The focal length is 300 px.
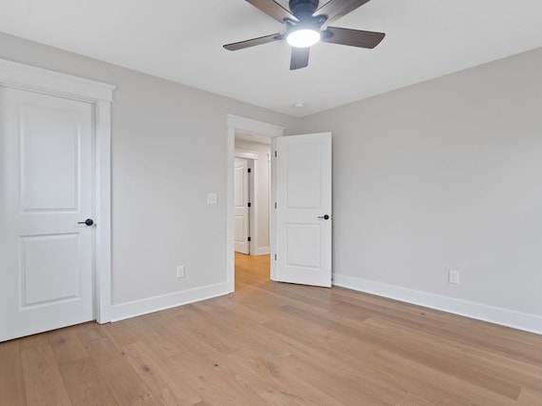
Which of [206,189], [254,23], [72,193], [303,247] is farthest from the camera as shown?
[303,247]

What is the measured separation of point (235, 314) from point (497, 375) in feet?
6.80

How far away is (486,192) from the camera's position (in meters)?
2.96

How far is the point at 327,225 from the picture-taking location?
4.03 m

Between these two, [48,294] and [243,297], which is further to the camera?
[243,297]

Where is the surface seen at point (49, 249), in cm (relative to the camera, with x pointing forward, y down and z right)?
(253, 40, -191)

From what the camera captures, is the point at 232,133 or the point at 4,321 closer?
the point at 4,321

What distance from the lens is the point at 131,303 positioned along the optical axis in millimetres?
2902

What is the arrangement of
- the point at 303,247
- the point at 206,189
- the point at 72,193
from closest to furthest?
the point at 72,193
the point at 206,189
the point at 303,247

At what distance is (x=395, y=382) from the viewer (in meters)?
1.93

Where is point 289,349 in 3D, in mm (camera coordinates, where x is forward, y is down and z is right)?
(2328, 1120, 139)

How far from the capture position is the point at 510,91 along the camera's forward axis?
111 inches

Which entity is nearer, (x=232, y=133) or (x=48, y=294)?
(x=48, y=294)

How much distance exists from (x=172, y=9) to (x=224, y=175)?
1.92 m

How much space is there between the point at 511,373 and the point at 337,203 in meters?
2.48

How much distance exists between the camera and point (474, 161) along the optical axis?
3.02 metres

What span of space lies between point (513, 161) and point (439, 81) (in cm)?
108

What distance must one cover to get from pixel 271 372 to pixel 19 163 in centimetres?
253

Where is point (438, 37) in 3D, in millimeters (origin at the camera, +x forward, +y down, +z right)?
(2466, -1313, 1324)

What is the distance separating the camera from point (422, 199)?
3.38 meters

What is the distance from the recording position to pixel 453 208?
3.16m

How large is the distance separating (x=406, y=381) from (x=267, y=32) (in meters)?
2.63

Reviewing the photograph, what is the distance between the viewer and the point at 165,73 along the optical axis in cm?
302
